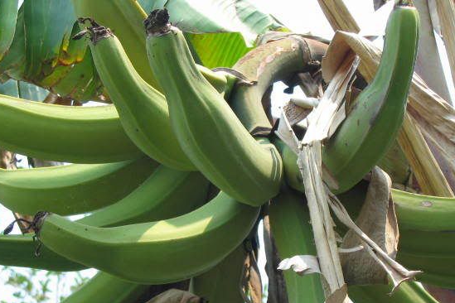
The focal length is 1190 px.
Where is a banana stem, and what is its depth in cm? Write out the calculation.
Pixel: (271, 73)
Edges: (236, 114), (305, 38)
Apparent span = √((305 - 236)² + (114 - 38)²) = 103 px
Physical span ≈ 10.4 cm
Distance from the camera = focal length · physical span / apparent span = 1190 · 10.4 / 103 = 120.2 cm
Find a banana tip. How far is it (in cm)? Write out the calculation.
Pixel: (93, 31)
Edges: (77, 21), (113, 35)
Apparent span = √((113 - 77)² + (35 - 21)²) = 39 px
Physical span ≈ 3.3 cm
Distance from the camera = focal length · physical span / apparent span = 1190 · 3.3 / 39 = 100.7 cm
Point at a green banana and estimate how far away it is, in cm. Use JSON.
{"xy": [120, 213], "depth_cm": 112.5}
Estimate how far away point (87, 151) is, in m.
1.112
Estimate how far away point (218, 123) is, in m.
0.979
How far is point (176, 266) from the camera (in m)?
1.020
